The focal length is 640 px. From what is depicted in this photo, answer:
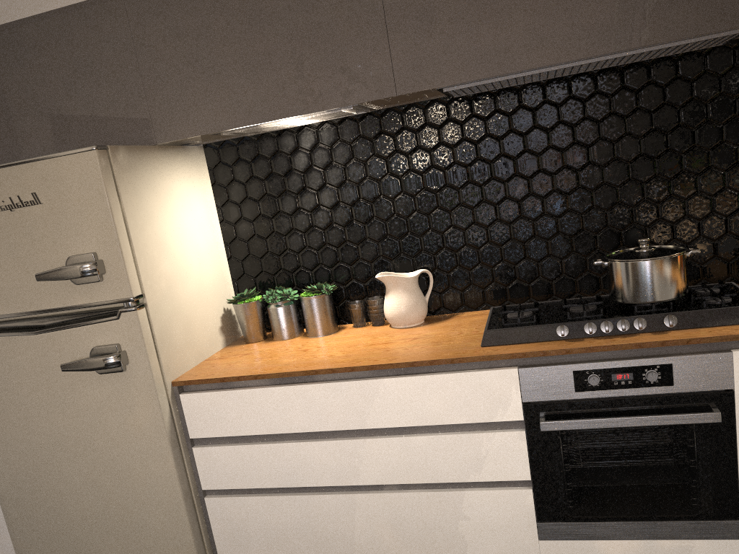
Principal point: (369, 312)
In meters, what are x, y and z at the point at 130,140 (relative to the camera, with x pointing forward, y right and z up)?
(2.35, -0.88, 0.63)

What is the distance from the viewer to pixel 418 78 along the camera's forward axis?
2050mm

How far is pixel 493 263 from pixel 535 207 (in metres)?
0.26

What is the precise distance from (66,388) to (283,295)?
0.87 m

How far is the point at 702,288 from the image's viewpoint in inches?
81.4

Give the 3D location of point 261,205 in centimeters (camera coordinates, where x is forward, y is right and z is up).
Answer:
(265, -45, 44)

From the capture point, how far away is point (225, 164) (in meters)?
2.65

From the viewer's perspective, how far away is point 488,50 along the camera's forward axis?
198 centimetres

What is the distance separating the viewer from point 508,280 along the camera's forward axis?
2480 mm

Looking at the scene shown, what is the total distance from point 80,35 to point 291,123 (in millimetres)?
814

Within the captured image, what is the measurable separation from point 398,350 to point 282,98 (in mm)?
946

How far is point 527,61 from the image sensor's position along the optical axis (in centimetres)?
196

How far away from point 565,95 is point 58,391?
6.83ft

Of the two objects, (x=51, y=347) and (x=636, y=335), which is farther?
(x=51, y=347)

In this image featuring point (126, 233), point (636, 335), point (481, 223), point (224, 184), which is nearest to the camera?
point (636, 335)

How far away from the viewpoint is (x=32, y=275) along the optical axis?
2165 mm

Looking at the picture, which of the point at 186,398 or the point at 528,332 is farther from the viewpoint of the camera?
the point at 186,398

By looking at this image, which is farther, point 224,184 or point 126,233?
point 224,184

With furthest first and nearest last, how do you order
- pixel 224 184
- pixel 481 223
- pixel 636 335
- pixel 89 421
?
1. pixel 224 184
2. pixel 481 223
3. pixel 89 421
4. pixel 636 335

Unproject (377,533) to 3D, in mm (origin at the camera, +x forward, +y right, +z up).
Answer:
(2209, 29, -765)

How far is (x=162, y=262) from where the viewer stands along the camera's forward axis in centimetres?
229

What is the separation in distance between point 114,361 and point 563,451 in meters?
1.48

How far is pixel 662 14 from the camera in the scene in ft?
6.05
